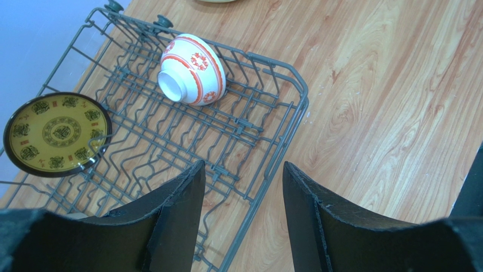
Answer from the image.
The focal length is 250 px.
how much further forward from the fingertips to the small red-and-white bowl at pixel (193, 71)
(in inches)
8.1
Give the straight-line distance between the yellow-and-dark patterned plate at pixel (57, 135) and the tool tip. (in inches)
16.1
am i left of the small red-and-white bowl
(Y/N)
N
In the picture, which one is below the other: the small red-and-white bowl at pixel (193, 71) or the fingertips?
the fingertips
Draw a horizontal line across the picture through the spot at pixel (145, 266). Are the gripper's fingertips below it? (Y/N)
N
